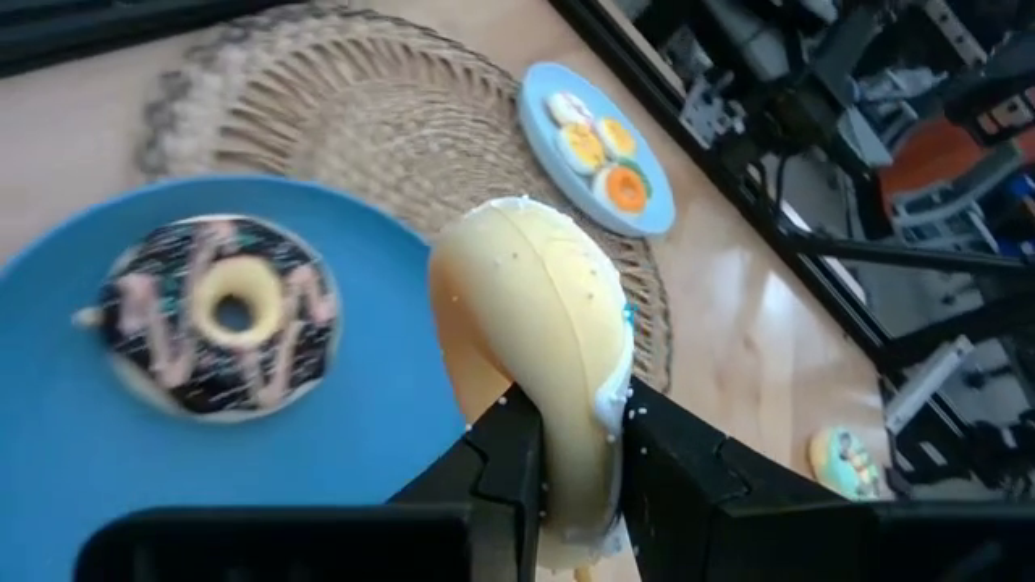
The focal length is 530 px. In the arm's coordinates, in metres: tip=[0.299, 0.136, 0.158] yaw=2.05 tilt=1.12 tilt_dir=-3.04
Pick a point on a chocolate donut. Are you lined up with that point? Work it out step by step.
Chocolate donut: pixel (219, 316)
Where the gripper would land if lowered vertically: (570, 387)
Gap right in the image ≈ -0.063 m
Gap up in the image ≈ 0.063 m
Image right, in the arm's axes = (cos(yaw), sin(yaw)) = (cos(2.05), sin(2.05)) = (-0.461, 0.887)
Image up, in the arm's axes = (-sin(yaw), cos(yaw)) = (-0.887, -0.461)
Move = gap right × image right + gap up × image up = -0.063 × (-0.461, 0.887) + 0.063 × (-0.887, -0.461) = (-0.027, -0.085) m
New position = tip + move = (0.299, 0.136) + (-0.027, -0.085) = (0.272, 0.051) m
Distance to move = √((-0.027)² + (-0.085)²) = 0.089 m
Lined up (within 0.02 m)? 0.089 ≥ 0.02, so no
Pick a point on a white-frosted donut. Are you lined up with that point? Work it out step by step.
White-frosted donut: pixel (534, 325)
Where the gripper would land if lowered vertically: (570, 387)
Gap right in the image ≈ -0.022 m
Gap up in the image ≈ -0.002 m
Image right, in the arm's axes = (cos(yaw), sin(yaw)) = (cos(2.05), sin(2.05)) = (-0.461, 0.887)
Image up, in the arm's axes = (-sin(yaw), cos(yaw)) = (-0.887, -0.461)
Move = gap right × image right + gap up × image up = -0.022 × (-0.461, 0.887) + (-0.002) × (-0.887, -0.461) = (0.012, -0.019) m
New position = tip + move = (0.299, 0.136) + (0.012, -0.019) = (0.311, 0.117) m
Distance to move = √(0.012² + (-0.019)²) = 0.022 m
Lined up (within 0.02 m)? 0.022 ≥ 0.02, so no
